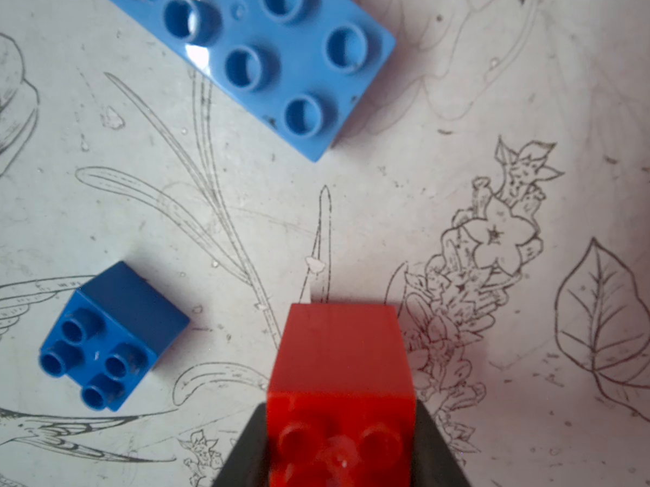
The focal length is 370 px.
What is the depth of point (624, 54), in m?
0.088
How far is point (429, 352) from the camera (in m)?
0.120
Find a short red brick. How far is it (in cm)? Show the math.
Pixel: (340, 375)
Endpoints: (267, 417), (414, 417)
Size in the image = 414 - 267 = 147 px
Actual size ≈ 3.2 cm
Depth = focal length * actual size / size in the image = 370 * 3.2 / 147 = 8.1 cm
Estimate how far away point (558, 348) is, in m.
0.112
